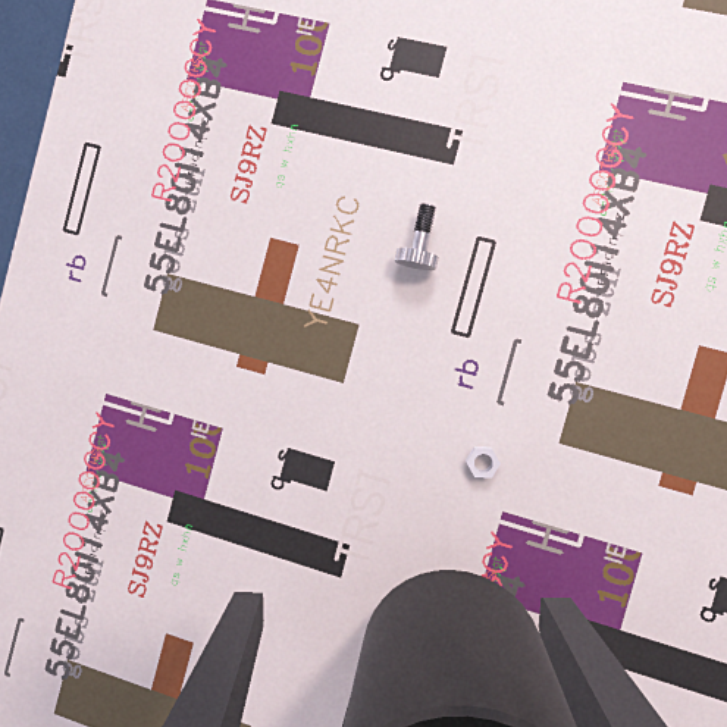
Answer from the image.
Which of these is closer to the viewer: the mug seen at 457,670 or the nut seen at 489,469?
the mug
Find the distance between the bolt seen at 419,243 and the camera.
roughly 256 mm
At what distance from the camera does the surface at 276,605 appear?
roughly 276 mm
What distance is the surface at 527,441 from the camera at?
roughly 264 mm
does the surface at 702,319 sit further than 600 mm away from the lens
no
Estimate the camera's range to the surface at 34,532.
roughly 290 mm
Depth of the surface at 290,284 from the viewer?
roughly 276 mm
